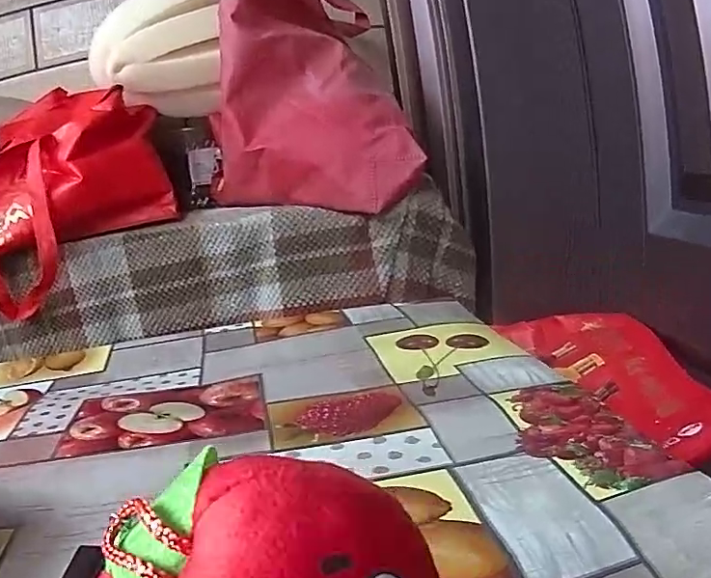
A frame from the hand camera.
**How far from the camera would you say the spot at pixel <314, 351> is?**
~55.3 cm

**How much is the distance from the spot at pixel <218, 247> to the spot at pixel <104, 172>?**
~18.2 cm

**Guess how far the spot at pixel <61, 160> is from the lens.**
~69.2 cm

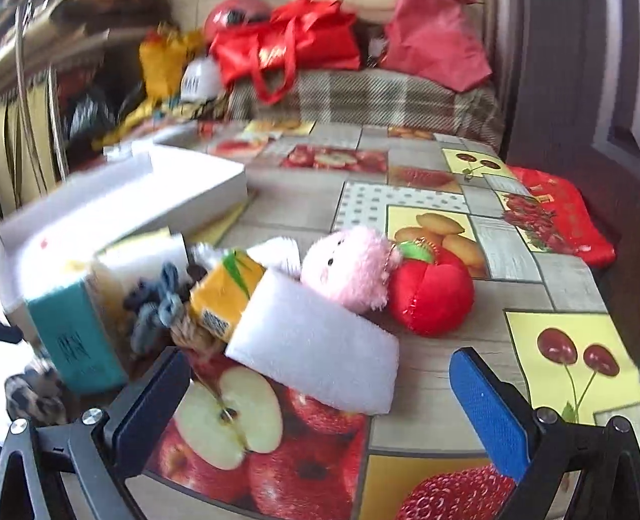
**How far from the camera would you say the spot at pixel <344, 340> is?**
~16.4 cm

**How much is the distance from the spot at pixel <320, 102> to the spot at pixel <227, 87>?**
~27.9 cm

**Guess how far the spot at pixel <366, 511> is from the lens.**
~11.5 cm

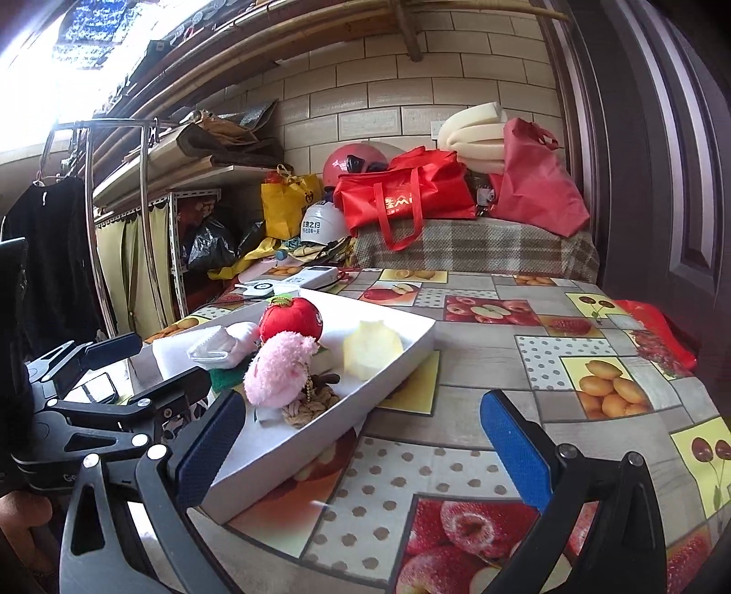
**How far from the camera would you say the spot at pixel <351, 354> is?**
~27.6 cm

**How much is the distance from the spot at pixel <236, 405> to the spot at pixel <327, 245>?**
~88.8 cm

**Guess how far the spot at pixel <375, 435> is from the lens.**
~21.7 cm

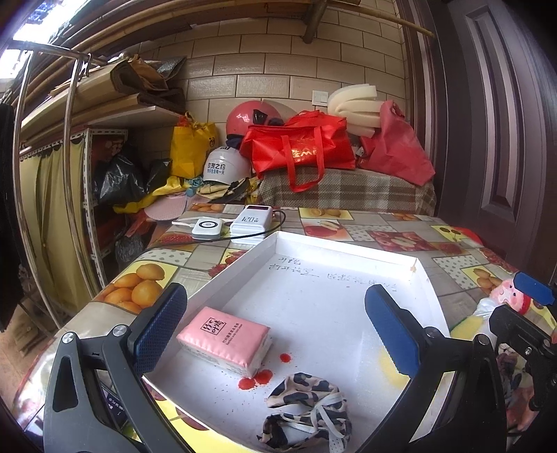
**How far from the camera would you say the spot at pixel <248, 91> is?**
~93.3 cm

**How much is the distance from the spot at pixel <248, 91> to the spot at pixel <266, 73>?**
~14.0 cm

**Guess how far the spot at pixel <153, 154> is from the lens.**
~99.1 cm

